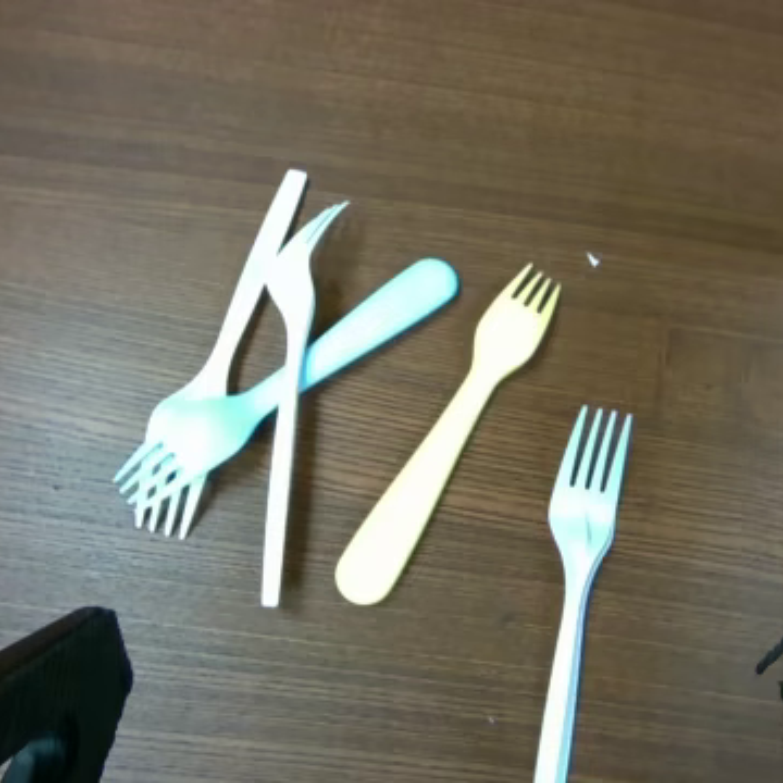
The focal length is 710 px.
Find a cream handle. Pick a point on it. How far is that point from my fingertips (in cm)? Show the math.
Where the fingertips would meet: at (458, 643), depth ≈ 9.5 cm
Cream handle: at (373, 562), depth ≈ 26.6 cm
Forward = object depth - fingertip depth = 26.6 - 9.5 = 17.1 cm
Right of the fingertips ≈ -3.4 cm
Down from the fingertips ≈ 3.0 cm
Straight-line distance = sqrt(forward^2 + right^2 + down^2) = sqrt(17.1^2 + (-3.4)^2 + 3.0^2) = 17.7 cm
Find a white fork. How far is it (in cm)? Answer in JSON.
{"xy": [586, 492], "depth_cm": 28.2}
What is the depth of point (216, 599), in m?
0.259
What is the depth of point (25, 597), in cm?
25.3
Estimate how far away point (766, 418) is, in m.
0.303
